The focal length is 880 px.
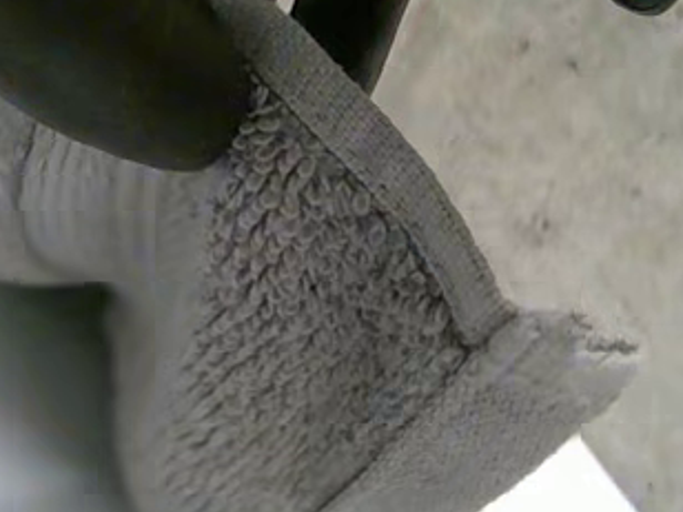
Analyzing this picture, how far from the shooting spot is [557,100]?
650 mm

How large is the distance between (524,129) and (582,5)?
98 mm

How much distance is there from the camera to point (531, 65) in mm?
660

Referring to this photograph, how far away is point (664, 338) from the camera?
0.61m

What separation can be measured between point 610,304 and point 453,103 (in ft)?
0.64

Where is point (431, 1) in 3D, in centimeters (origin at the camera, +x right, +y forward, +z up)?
(7.1, 70.1, 20.4)

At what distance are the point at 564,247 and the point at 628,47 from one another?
0.15 metres

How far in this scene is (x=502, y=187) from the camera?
0.67m

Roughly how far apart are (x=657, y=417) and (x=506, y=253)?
0.15 metres

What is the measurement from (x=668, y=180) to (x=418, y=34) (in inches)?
8.95

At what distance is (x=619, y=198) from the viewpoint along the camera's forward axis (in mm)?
627

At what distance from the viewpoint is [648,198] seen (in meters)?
0.62

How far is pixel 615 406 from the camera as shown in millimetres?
625

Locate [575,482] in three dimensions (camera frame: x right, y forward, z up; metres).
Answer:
(0.148, 0.567, -0.144)

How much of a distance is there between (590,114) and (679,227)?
10.2cm

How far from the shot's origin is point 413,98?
0.71m

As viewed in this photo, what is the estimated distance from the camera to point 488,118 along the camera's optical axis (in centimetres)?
67.4

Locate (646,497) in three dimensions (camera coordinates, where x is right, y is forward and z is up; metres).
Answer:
(0.209, 0.614, -0.166)
